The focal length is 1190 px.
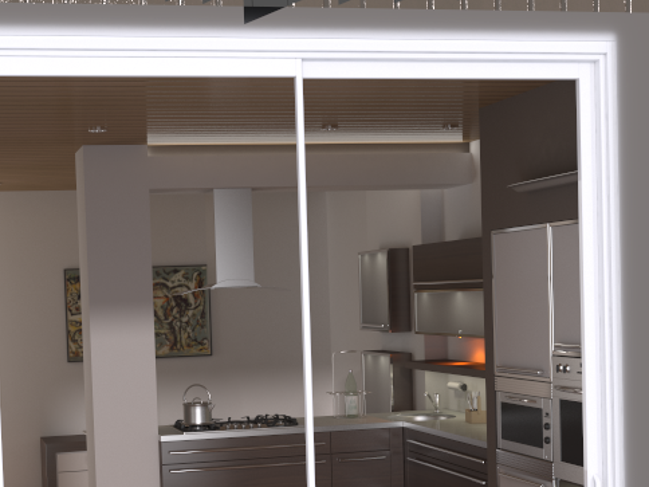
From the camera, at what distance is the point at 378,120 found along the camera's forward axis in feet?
22.3

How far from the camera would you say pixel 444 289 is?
25.3ft

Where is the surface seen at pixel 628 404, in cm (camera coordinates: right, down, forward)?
(108, 58, 436)

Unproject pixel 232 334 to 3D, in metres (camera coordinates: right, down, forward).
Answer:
(-0.81, 0.80, 10.46)

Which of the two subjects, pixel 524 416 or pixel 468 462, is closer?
pixel 524 416

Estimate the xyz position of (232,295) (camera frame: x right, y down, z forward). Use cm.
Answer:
(-81, 46, 1048)

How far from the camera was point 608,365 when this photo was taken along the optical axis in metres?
4.36

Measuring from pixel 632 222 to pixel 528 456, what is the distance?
6.64 ft

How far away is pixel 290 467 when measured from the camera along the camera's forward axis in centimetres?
744

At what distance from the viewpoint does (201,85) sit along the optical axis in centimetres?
538

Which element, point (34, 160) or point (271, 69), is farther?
point (34, 160)

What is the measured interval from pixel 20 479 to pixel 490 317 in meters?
5.07

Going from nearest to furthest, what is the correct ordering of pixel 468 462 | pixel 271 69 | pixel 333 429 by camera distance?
pixel 271 69 < pixel 468 462 < pixel 333 429

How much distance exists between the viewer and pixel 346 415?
7971 mm

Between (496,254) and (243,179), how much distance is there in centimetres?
186

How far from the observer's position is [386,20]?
4.13 m

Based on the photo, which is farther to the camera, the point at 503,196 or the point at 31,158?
the point at 31,158

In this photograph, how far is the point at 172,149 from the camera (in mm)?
7413

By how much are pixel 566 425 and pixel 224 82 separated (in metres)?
2.26

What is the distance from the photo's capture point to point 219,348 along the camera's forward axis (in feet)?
34.2

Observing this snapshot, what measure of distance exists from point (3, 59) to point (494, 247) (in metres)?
3.33

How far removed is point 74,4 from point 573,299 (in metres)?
2.88

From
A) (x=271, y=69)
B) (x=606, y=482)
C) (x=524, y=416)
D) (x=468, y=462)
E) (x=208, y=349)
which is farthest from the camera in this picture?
(x=208, y=349)
